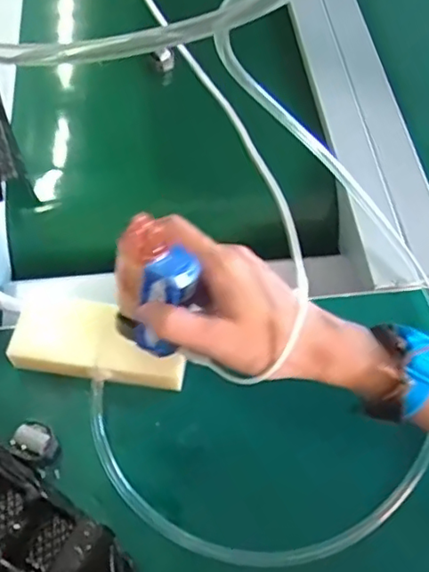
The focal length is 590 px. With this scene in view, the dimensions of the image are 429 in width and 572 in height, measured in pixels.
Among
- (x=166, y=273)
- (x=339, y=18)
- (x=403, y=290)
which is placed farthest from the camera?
(x=339, y=18)

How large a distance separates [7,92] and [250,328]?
15.12 inches

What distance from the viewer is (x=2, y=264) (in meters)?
0.52

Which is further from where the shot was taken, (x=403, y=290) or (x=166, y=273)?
(x=403, y=290)

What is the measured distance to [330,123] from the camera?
570mm

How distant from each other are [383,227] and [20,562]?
0.35 metres

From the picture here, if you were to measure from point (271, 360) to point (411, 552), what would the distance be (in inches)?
7.06

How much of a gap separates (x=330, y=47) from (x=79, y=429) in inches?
18.32

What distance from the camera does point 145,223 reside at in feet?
1.11

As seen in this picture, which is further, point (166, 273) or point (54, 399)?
point (54, 399)

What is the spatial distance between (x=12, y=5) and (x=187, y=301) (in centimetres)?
47.6

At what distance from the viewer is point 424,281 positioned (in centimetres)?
47.5

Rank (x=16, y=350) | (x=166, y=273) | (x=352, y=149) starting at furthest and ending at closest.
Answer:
(x=352, y=149), (x=16, y=350), (x=166, y=273)

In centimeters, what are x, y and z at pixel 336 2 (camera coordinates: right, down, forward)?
(14.1, -32.7, 65.9)

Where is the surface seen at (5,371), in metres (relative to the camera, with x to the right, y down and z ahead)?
(-0.148, 0.060, 0.435)

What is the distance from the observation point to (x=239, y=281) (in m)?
0.35

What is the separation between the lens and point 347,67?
0.61 metres

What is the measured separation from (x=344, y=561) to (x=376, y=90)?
433 millimetres

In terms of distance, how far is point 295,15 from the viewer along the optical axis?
648 mm

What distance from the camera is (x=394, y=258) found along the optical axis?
1.598 feet

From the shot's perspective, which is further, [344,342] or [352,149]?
[352,149]

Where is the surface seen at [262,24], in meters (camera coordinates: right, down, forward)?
(0.055, -0.303, 0.668)

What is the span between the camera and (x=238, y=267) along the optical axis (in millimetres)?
350
